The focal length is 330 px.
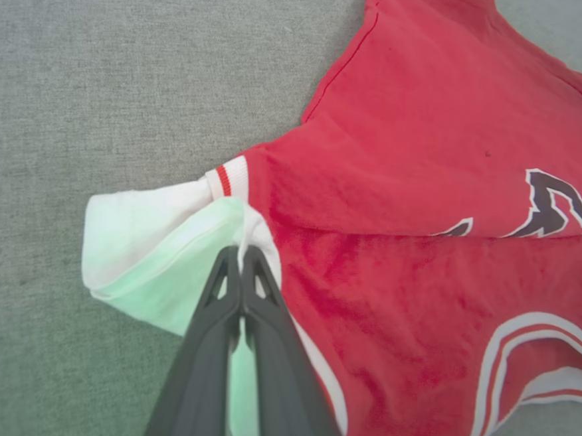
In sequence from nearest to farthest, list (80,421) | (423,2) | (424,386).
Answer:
1. (80,421)
2. (424,386)
3. (423,2)

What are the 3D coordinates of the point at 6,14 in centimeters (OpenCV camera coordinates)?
(-13.9, -10.1, 13.3)

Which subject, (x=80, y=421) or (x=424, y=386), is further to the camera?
(x=424, y=386)

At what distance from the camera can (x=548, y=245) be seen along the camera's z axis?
0.21 metres

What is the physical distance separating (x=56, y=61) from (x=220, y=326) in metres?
0.15

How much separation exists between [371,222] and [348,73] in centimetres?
9.2

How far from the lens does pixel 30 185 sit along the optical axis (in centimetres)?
12.0

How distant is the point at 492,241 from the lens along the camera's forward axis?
19.4cm

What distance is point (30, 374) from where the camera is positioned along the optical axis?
10.9cm

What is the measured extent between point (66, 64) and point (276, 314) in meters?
0.15

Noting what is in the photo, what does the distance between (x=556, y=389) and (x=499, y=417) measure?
49 millimetres

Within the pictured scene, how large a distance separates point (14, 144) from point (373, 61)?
193 mm

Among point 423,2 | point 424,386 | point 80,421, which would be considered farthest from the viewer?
point 423,2

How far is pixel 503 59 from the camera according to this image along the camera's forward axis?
0.822 ft

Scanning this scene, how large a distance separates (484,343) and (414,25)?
0.649 ft

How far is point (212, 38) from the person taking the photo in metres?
0.17

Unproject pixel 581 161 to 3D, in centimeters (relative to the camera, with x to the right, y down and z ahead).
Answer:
(19.9, -3.9, 24.2)

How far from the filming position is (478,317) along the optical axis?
17.8 cm

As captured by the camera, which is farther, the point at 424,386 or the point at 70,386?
the point at 424,386

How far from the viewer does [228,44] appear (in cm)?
16.9

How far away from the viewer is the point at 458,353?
0.17m

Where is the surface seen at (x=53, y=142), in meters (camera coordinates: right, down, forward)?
(-0.103, -0.033, 0.126)

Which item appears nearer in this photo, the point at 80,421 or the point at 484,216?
the point at 80,421
